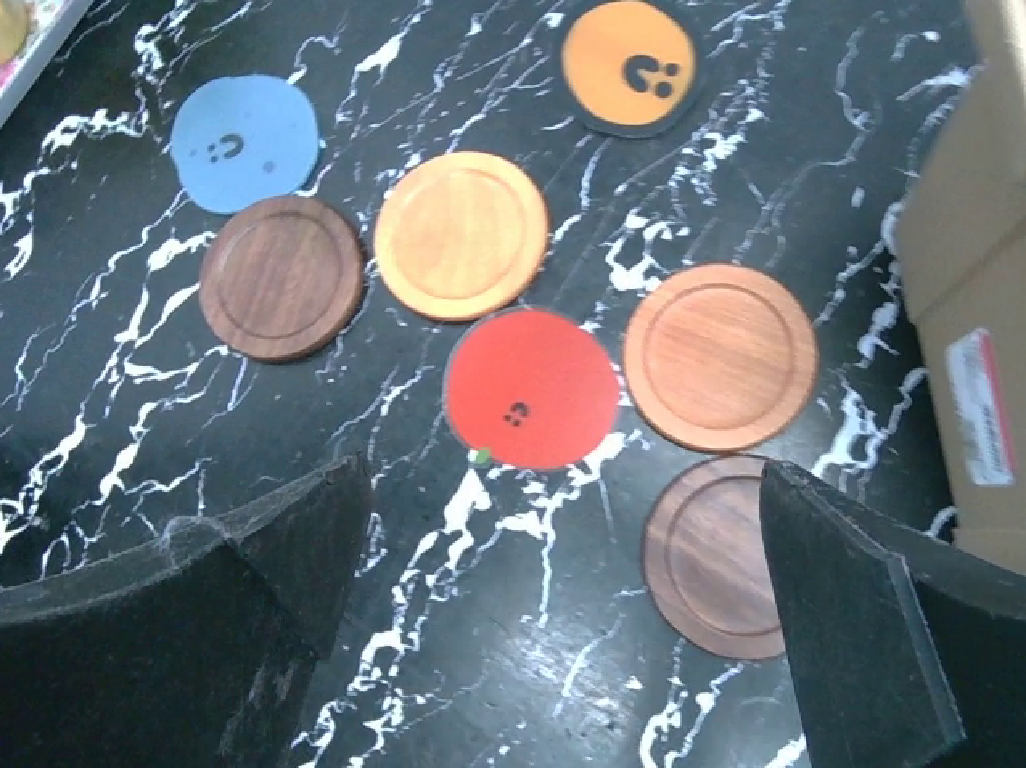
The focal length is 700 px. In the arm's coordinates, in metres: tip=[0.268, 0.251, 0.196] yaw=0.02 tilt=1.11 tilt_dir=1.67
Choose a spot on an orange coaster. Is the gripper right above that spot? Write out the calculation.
Orange coaster: pixel (721, 346)
Going straight down, the gripper lands at: (634, 519)
Error right in the picture ≈ 0.043 m
Error up in the picture ≈ 0.079 m
Picture right, in the arm's axes = (cos(yaw), sin(yaw)) = (cos(0.02), sin(0.02)) = (1.000, 0.020)
Picture up, in the arm's axes = (-sin(yaw), cos(yaw)) = (-0.020, 1.000)
Move = error right · picture right + error up · picture up = 0.043 · (1.000, 0.020) + 0.079 · (-0.020, 1.000) = (0.041, 0.080) m
New position = tip + move = (0.268, 0.251) + (0.041, 0.080) = (0.309, 0.331) m
Length of the move = √(0.041² + 0.080²) = 0.090 m
Lined up (within 0.02 m)? 0.090 ≥ 0.02, so no
